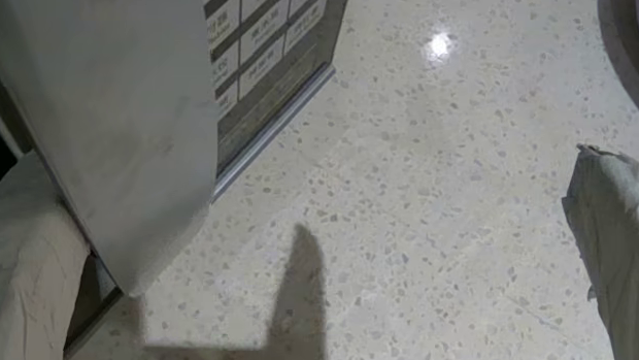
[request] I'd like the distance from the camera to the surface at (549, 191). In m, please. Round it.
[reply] Approx. 0.31 m.
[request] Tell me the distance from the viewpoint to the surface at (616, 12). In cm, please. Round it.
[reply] Approx. 36 cm.
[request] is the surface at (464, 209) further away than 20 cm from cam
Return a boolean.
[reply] True
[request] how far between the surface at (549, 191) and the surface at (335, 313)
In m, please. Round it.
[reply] Approx. 0.12 m.
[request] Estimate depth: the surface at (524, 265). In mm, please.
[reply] Approx. 295 mm.
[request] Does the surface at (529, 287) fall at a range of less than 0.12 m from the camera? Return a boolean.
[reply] False
